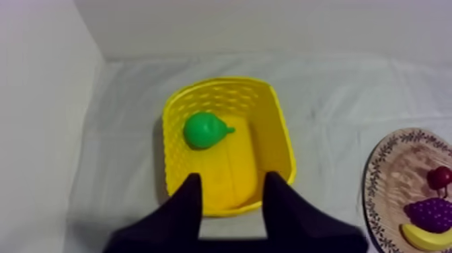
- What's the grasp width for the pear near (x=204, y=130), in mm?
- 77mm.
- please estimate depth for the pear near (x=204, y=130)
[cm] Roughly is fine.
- 48cm.
